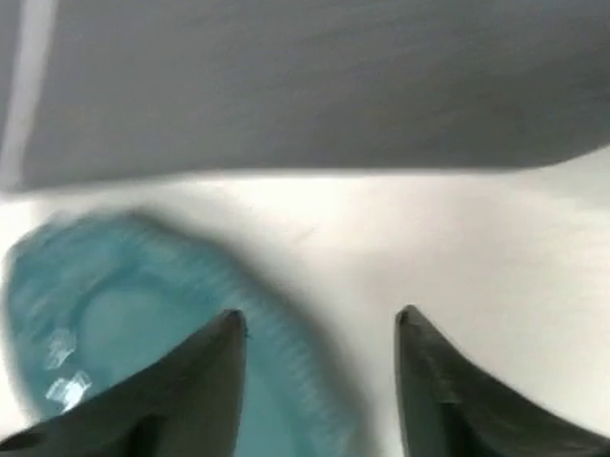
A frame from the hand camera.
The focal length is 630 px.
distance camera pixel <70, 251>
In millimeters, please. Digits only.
269
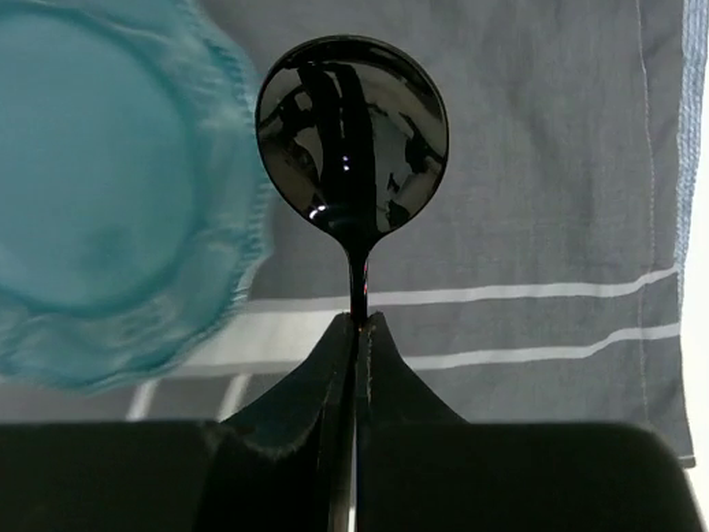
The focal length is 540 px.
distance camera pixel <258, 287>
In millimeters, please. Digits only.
257
